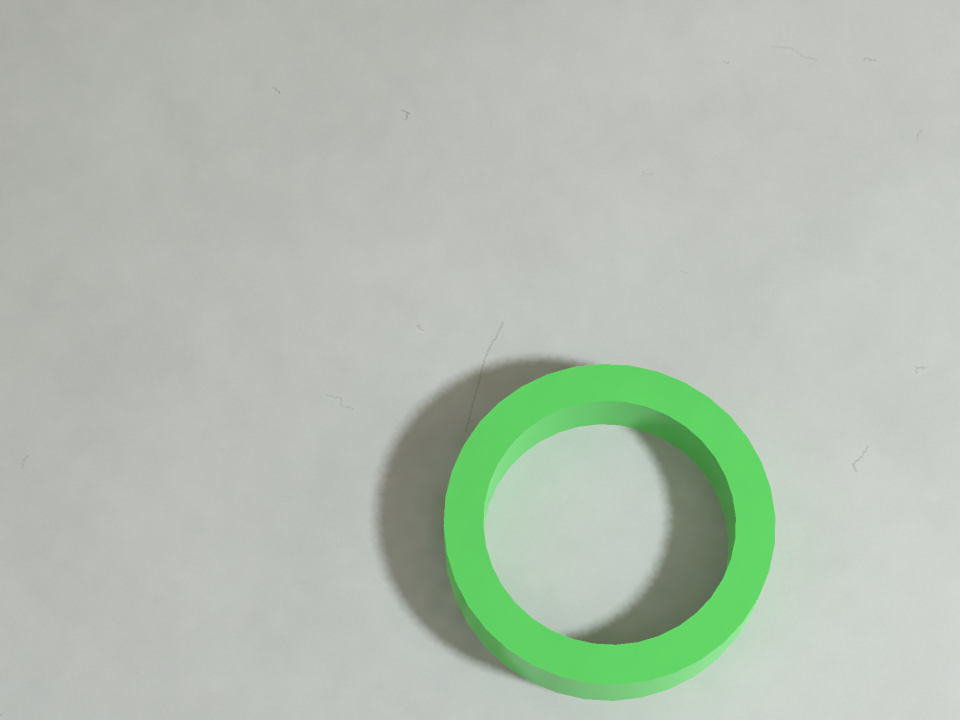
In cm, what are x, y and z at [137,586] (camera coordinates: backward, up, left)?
(-80.6, -7.0, 10.5)

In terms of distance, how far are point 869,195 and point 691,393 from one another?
10.0 centimetres

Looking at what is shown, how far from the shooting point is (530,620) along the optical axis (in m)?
0.779

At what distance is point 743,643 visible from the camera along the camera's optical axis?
80.1 cm

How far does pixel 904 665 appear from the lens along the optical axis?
0.799 meters

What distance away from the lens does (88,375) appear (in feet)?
2.717

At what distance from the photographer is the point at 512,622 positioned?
778mm

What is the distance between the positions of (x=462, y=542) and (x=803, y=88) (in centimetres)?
19.7

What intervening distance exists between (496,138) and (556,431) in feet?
0.336

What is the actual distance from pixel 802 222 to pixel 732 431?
86 mm

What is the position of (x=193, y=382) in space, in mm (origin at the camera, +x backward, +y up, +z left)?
(-828, -7, 90)

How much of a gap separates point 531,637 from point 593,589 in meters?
0.037

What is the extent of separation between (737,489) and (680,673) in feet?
0.191

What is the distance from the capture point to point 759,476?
793 mm

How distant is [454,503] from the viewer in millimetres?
790

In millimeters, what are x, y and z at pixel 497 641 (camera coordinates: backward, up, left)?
(-779, -84, -5)

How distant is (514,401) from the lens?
2.627 ft

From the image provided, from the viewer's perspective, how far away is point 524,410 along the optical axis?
2.624ft

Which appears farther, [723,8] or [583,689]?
[723,8]
